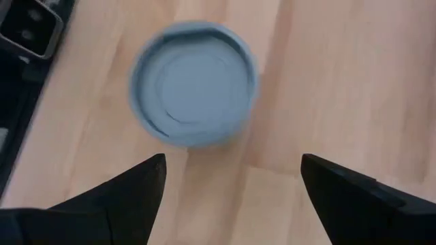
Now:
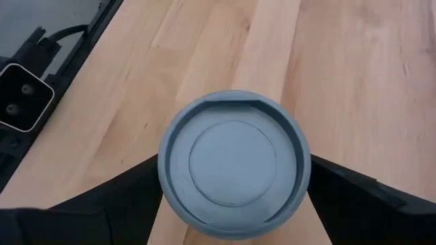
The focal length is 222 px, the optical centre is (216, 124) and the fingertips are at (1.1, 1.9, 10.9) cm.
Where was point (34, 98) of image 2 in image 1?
[42, 24]
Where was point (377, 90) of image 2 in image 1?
out of view
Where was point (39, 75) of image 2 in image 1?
[43, 1]
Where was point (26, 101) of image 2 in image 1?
[36, 28]
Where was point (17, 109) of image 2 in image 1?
[30, 35]
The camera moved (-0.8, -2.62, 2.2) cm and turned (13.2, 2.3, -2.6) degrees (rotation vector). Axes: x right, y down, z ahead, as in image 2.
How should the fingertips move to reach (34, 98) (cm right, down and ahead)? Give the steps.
Match in image 1: (42, 24)
Lens distortion: small
With the camera's turn undone = (42, 24) rotated by (-13.2, -2.3, 2.6) degrees = (45, 71)
Shift in y = 71 - 98 = -27 px
Pixels from centre = 71 - 124 = -53 px
Depth = (focal length * move down - pixels from centre * move ahead) / shift = (222 * (-2.62) - (-53) * 2.2) / (-27) = (-581.64 - (-116.6)) / (-27) = -465.04 / (-27) = 17.2 cm
Right of the camera: about -14.3 cm
Down from the camera: about -2.0 cm
Offset = (right, down, depth) - fingertips = (-14.3, -2.0, 17.2) - (1.1, 1.9, 10.9) = (-15.4, -3.9, 6.3) cm
Between the fingers? no
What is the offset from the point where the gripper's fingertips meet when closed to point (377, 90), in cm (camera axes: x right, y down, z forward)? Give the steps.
Match in image 1: out of view, so can't triangulate
Depth by eye: about 19.7 cm
Right of the camera: about 14.5 cm
Down from the camera: about -3.0 cm
Offset = (right, down, depth) - fingertips = (14.5, -3.0, 19.7) - (1.1, 1.9, 10.9) = (13.4, -4.9, 8.8) cm
Between the fingers? no
